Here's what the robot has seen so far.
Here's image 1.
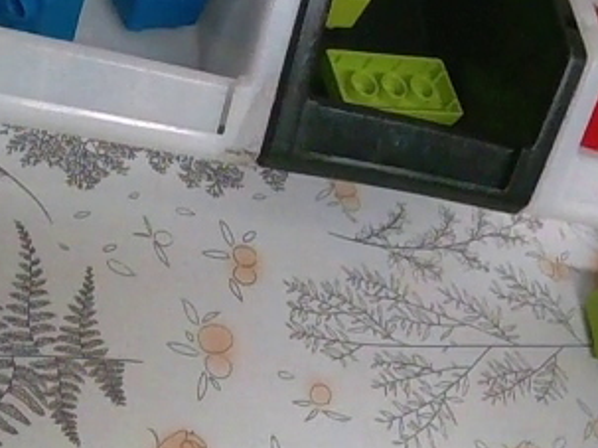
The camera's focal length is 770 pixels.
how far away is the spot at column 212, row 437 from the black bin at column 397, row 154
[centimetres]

12.7 cm

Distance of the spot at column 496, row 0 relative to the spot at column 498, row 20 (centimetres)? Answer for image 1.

1.0 cm

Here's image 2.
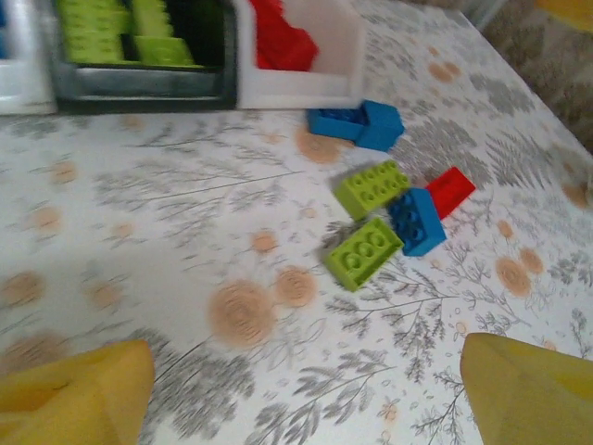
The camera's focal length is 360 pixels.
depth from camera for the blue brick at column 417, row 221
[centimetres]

28.3 cm

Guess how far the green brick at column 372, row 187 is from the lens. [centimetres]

29.6 cm

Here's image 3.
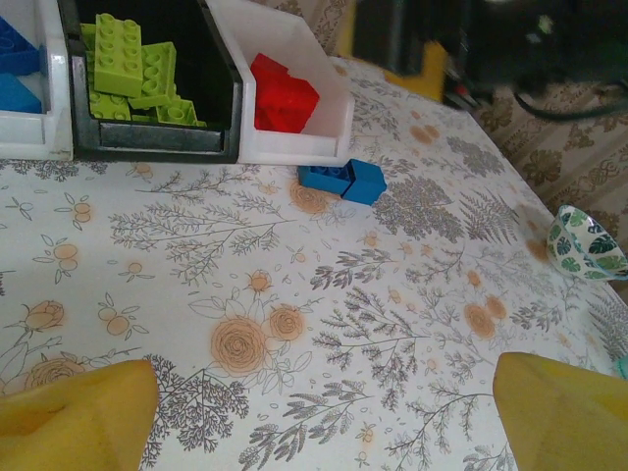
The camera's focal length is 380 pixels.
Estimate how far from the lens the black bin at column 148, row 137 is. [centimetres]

28.3 cm

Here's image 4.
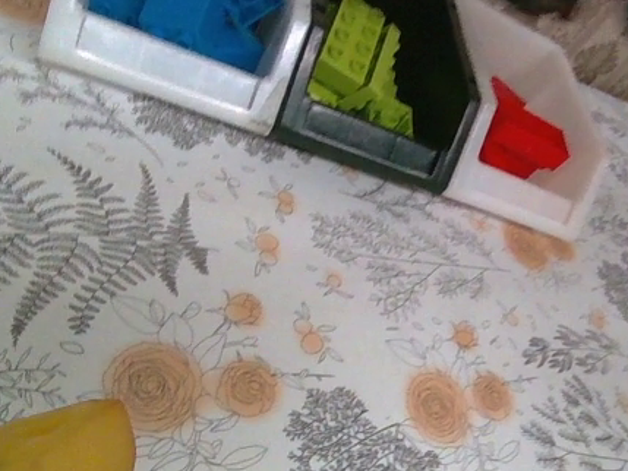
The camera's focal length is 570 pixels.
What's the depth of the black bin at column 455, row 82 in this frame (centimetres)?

38.4 cm

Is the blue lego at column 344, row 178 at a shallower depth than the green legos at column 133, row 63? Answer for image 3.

no

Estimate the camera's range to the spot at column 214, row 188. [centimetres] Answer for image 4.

32.4 cm

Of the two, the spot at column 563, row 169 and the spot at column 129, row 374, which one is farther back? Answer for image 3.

the spot at column 563, row 169

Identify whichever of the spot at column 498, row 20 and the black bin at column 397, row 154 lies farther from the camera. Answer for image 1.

the spot at column 498, row 20

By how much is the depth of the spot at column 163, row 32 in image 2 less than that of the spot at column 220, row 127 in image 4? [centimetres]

7.4 cm

